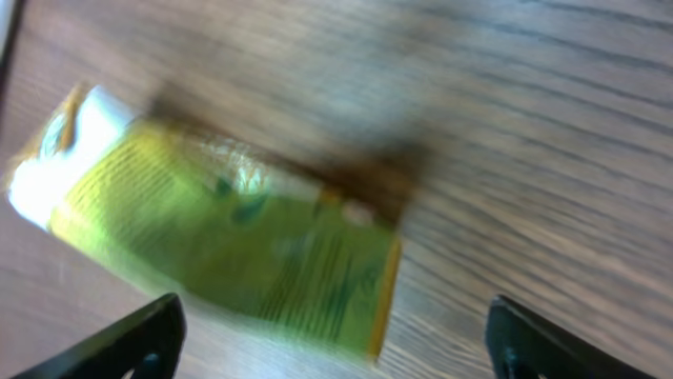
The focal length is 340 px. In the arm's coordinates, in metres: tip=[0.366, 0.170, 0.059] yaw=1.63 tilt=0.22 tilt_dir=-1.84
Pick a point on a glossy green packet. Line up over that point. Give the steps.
Glossy green packet: pixel (211, 226)
Spot straight below the gripper: (351, 254)
Error right in the image ~ -0.049 m
Error up in the image ~ 0.010 m
Image right, in the arm's axes = (cos(yaw), sin(yaw)) = (cos(1.63), sin(1.63)) = (-0.059, 0.998)
Image up, in the arm's axes = (-sin(yaw), cos(yaw)) = (-0.998, -0.059)
Move = error right * image right + error up * image up = -0.049 * (-0.059, 0.998) + 0.010 * (-0.998, -0.059) = (-0.007, -0.049) m
Target = tip + move = (0.366, 0.170) + (-0.007, -0.049) = (0.359, 0.121) m
Distance to move = sqrt((-0.007)**2 + (-0.049)**2) = 0.049 m
Lined up to begin with (within 0.02 m)? 0.049 >= 0.02, so no
